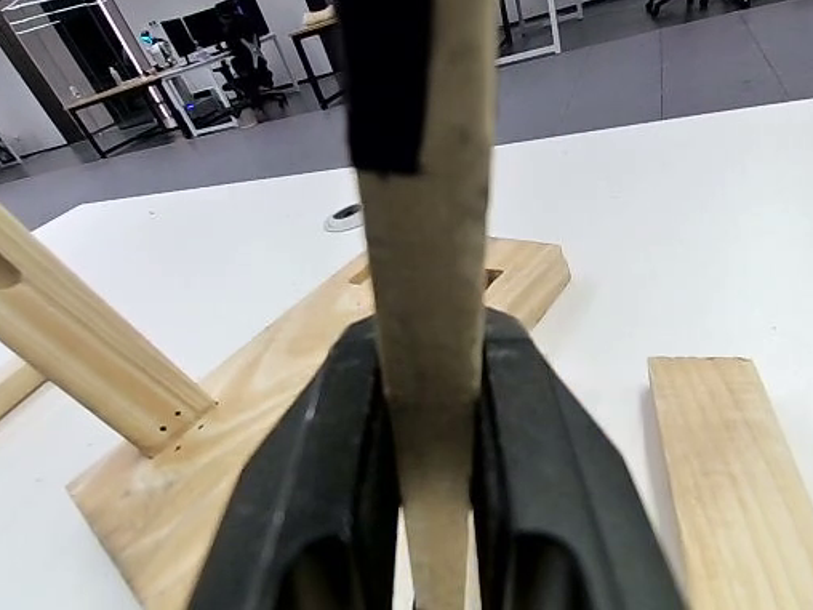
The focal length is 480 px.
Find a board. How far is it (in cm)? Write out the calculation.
Location: (756, 549)
Edge pixels: (672, 498), (799, 475)
Apparent size = √((799 − 672)² + (498 − 475)²) = 129 px
Physical size ≈ 3.8 cm
Distance = focal length × physical size ÷ apparent size = 480 × 3.8 ÷ 129 = 14.1 cm
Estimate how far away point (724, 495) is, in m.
0.14
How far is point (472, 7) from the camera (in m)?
0.04
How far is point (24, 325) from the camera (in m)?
0.18
